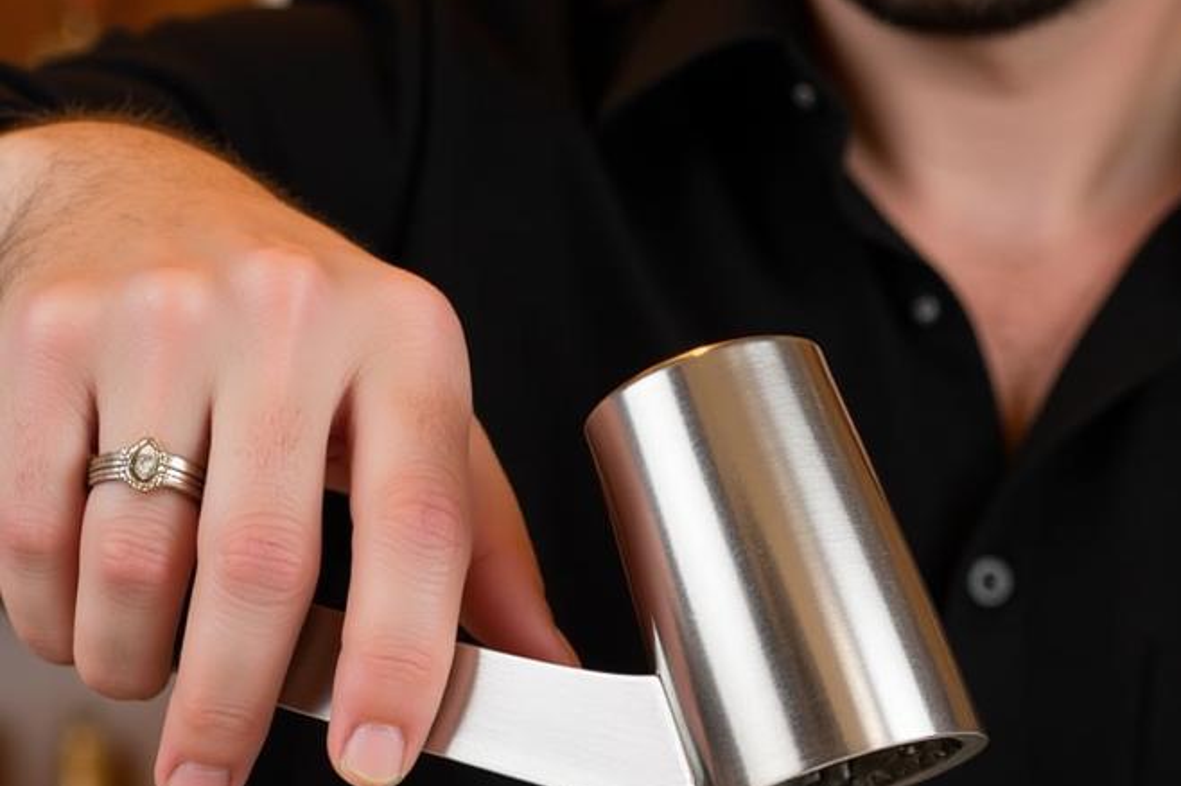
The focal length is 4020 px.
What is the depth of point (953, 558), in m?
1.32
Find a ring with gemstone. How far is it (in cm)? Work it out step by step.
Position in the image: (149, 469)
Endpoints: (90, 462), (203, 476)
Size in the image = √((203 − 90)² + (476 − 462)²) = 114 px
True size ≈ 2.4 cm
Distance = focal length × true size ÷ size in the image = 4020 × 2.4 ÷ 114 = 84.6 cm
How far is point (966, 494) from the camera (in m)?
1.32
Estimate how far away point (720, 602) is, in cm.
82.9
